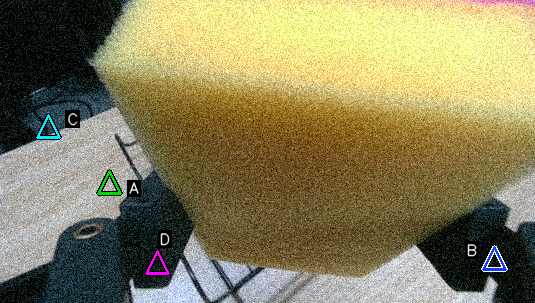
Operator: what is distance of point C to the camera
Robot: Roughly 139.7 cm from the viewpoint.
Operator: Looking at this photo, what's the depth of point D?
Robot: It's 7.2 cm away.
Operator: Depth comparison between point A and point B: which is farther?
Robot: Point A, it's more distant.
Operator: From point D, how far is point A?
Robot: Approximately 27.9 cm.
